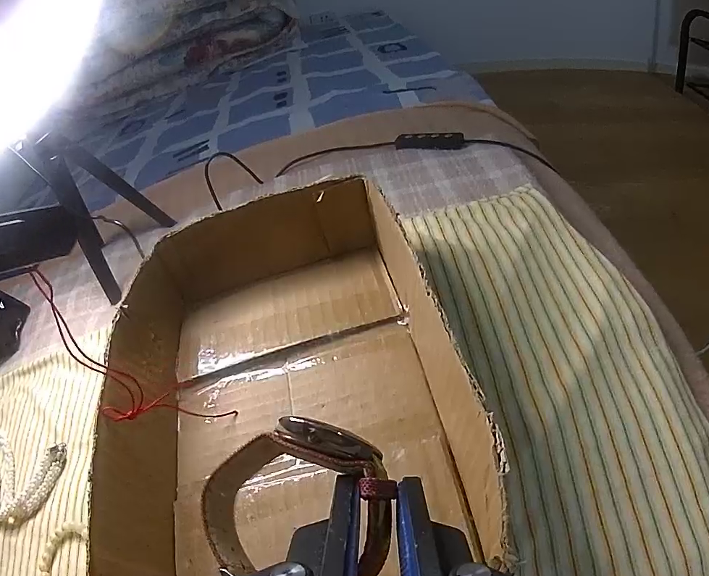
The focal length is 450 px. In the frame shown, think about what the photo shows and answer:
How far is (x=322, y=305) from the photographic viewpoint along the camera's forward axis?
0.295m

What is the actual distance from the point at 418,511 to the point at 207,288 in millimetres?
270

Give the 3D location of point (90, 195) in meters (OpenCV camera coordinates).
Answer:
(-0.426, -0.168, 0.629)

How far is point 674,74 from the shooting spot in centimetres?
143.2

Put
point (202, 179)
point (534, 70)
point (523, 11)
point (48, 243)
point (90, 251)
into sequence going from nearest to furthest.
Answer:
1. point (48, 243)
2. point (90, 251)
3. point (202, 179)
4. point (523, 11)
5. point (534, 70)

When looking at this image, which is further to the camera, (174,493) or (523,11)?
(523,11)

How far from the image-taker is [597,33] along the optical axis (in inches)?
55.16

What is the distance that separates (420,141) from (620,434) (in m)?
0.342

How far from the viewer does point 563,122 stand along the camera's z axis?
1.167 m

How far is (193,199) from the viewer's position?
477mm

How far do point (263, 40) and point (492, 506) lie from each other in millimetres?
1110

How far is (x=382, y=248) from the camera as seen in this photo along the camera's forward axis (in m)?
0.307

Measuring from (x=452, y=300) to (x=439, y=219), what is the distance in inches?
3.39

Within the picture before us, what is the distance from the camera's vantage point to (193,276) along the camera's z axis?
0.318 metres

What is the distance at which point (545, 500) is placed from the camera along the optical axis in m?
0.179

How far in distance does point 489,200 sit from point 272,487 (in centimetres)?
26.5

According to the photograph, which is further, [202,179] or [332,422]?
[202,179]

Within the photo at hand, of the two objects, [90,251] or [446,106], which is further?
[446,106]

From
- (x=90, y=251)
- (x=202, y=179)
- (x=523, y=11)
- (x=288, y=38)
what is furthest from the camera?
(x=523, y=11)

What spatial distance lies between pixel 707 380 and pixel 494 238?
6.97 inches

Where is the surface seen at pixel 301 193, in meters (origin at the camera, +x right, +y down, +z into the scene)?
(-0.036, -0.065, 0.298)

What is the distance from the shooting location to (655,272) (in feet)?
2.307

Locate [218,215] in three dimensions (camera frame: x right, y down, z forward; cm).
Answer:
(-9.4, -5.3, 29.8)
